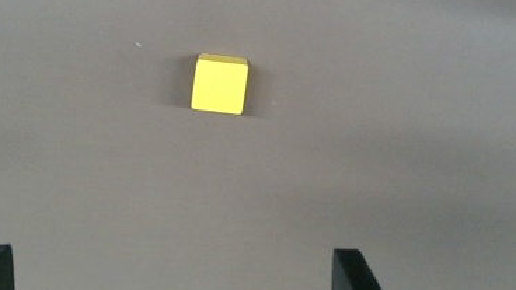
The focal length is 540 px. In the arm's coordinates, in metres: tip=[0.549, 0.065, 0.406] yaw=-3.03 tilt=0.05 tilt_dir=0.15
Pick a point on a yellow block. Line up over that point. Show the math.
Yellow block: pixel (219, 86)
Where the gripper would land: (216, 83)
Error right in the picture ≈ 0.004 m
Error up in the picture ≈ -0.002 m
Picture right, in the arm's axes = (cos(yaw), sin(yaw)) = (cos(-3.03), sin(-3.03)) = (-0.994, -0.111)
Picture up, in the arm's axes = (-sin(yaw), cos(yaw)) = (0.111, -0.994)
Move = error right × picture right + error up × picture up = 0.004 × (-0.994, -0.111) + (-0.002) × (0.111, -0.994) = (-0.004, 0.002) m
New position = tip + move = (0.549, 0.065) + (-0.004, 0.002) = (0.545, 0.067) m
Length of the move = √((-0.004)² + 0.002²) = 0.004 m
Lined up before the move (within 0.02 m)? 0.004 < 0.02, so yes
